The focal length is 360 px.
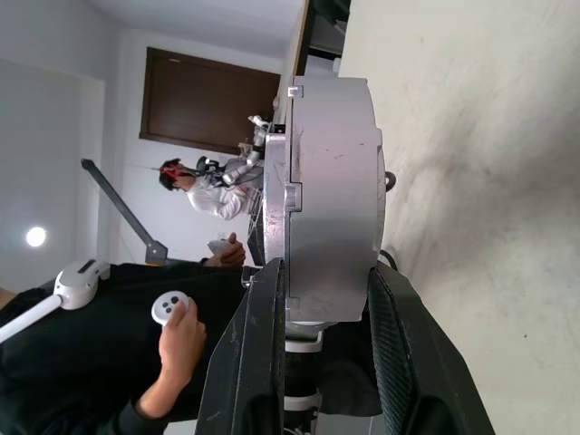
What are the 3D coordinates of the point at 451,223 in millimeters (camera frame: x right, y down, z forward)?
(110, 3, 238)

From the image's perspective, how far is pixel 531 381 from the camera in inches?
6.38

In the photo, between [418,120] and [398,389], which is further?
[418,120]

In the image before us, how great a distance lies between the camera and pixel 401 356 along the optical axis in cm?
7.0

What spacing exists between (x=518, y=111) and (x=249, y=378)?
0.20m

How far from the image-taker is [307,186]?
9.2 cm

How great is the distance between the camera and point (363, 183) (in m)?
0.09

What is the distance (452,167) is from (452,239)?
51mm

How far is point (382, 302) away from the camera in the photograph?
0.08 metres

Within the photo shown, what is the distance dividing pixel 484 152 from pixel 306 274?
17.0cm

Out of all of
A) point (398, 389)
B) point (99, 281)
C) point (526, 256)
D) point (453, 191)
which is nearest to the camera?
point (398, 389)

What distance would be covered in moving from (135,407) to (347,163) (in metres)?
0.62

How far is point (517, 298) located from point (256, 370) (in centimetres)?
16.4

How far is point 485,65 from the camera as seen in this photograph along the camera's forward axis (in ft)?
0.73

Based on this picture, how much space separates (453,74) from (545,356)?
0.640 ft

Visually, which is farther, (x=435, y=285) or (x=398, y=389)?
(x=435, y=285)

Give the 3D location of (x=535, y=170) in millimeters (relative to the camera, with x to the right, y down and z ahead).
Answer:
(122, -23, 174)

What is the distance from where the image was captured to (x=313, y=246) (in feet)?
0.31

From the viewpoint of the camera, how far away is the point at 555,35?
0.17 m

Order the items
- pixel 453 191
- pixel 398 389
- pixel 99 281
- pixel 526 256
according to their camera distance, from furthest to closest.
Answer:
pixel 99 281, pixel 453 191, pixel 526 256, pixel 398 389

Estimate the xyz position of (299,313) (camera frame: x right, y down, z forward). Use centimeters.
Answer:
(0.4, 2.8, 10.6)

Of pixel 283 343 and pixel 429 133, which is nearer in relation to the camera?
pixel 283 343

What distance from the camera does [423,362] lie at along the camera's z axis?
0.219ft
